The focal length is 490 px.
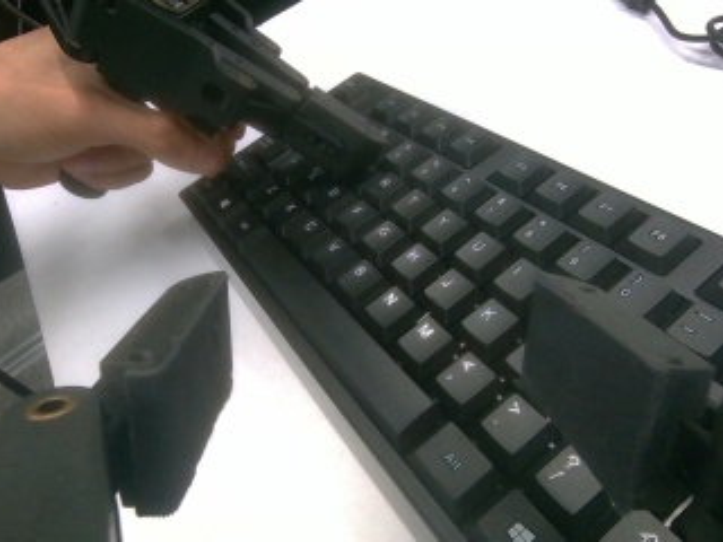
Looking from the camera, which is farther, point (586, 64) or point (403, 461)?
point (586, 64)

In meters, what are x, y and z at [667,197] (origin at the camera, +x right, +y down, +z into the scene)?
(0.121, -0.029, 0.202)

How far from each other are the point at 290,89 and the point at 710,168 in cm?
17.5

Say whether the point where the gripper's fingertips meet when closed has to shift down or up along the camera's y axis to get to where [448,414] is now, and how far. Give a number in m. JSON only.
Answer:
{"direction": "down", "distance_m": 0.037}

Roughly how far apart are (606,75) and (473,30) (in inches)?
4.05

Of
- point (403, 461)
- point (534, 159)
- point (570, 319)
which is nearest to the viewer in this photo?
point (570, 319)

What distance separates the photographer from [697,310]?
145mm

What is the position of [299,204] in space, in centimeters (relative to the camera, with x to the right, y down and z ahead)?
(-2.9, -3.1, 22.5)

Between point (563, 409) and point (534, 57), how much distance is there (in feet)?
0.84

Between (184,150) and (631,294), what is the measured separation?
0.18 meters

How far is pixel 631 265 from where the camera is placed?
0.534 feet

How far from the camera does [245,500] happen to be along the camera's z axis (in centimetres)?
16.2

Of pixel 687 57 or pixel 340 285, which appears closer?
pixel 340 285

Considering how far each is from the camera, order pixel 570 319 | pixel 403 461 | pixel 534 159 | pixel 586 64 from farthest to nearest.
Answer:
pixel 586 64, pixel 534 159, pixel 403 461, pixel 570 319

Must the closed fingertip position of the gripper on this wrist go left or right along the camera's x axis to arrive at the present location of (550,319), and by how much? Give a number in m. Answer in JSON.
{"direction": "right", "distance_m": 0.032}

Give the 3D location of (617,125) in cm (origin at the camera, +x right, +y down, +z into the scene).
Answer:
(12.0, -6.8, 23.6)

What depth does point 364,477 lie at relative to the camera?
0.16m

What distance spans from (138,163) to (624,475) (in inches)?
9.14

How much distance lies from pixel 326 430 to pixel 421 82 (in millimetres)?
221

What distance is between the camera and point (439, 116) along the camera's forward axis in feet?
0.79

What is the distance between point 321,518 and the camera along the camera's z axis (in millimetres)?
153

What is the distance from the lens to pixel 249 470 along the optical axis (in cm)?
16.9

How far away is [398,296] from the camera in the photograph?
0.18 m

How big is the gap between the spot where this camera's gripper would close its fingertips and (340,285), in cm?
7.5

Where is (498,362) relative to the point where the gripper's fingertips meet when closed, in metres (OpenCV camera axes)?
(0.040, 0.022, 0.042)

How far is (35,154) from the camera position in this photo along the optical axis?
206mm

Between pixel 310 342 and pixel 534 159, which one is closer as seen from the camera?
pixel 310 342
